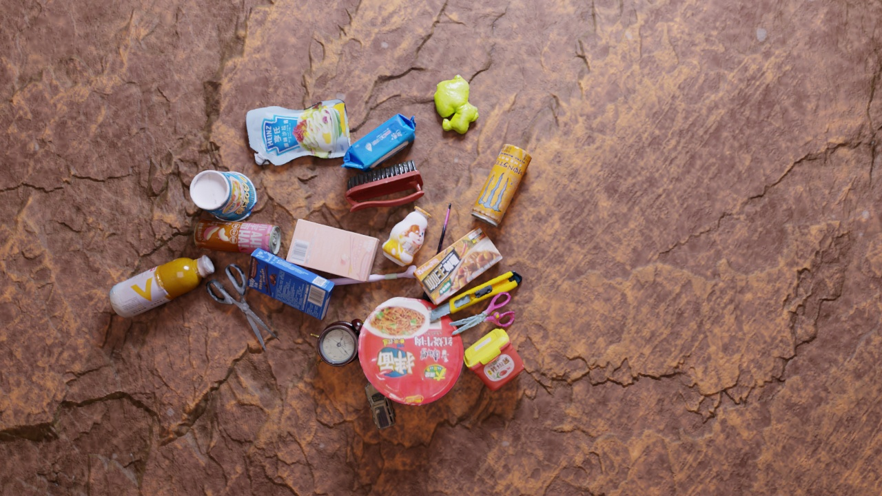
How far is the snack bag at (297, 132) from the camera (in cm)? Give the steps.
Opposite edges: (248, 139), (349, 126)
Real size parallel to the image plane ~ 19.1 cm
Size in the image = sqrt((349 - 248)**2 + (139 - 126)**2) = 102 px
Focal length ~ 630 px
Depth = focal length * real size / size in the image = 630 * 19.1 / 102 = 118.0 cm
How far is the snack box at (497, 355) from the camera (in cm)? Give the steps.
Opposite edges: (466, 366), (508, 335)
Real size parallel to the image plane ~ 9.5 cm
Size in the image = sqrt((508 - 466)**2 + (366 - 335)**2) = 52 px
Depth = focal length * real size / size in the image = 630 * 9.5 / 52 = 115.1 cm
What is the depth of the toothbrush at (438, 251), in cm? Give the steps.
Opposite edges: (449, 203), (426, 300)
Real size parallel to the image plane ~ 18.6 cm
Size in the image = sqrt((449 - 426)**2 + (300 - 203)**2) = 100 px
Depth = focal length * real size / size in the image = 630 * 18.6 / 100 = 117.2 cm
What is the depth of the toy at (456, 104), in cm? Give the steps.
Opposite edges: (446, 80), (465, 133)
Real size parallel to the image plane ~ 10.6 cm
Size in the image = sqrt((465 - 446)**2 + (133 - 80)**2) = 56 px
Depth = focal length * real size / size in the image = 630 * 10.6 / 56 = 119.2 cm
